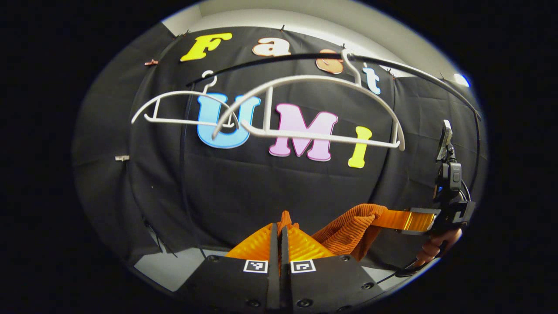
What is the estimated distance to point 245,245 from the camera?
0.089 m

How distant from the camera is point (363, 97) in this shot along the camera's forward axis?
28.20 inches

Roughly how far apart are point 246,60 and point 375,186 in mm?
1319

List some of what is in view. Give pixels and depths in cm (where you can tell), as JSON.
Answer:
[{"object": "bare hanger", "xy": [314, 80]}, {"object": "rail", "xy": [414, 72]}, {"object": "orange garment", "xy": [348, 226], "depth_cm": 12.4}]

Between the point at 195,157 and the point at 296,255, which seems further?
the point at 195,157

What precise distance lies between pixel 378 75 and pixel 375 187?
1.026 meters

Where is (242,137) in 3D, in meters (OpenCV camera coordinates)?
(-0.181, -0.127, 0.662)

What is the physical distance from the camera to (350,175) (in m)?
0.804

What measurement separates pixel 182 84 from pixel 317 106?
77.0 cm

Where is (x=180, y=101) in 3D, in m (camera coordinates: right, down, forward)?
(-0.533, -0.359, 0.546)

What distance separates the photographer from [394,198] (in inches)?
34.35

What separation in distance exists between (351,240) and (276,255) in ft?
0.305

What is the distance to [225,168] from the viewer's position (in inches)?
26.25

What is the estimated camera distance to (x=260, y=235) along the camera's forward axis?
10.7 cm

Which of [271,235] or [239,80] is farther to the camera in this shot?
[239,80]

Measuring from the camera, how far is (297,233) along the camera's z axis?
11.3 centimetres

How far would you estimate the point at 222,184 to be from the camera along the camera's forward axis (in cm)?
67.6
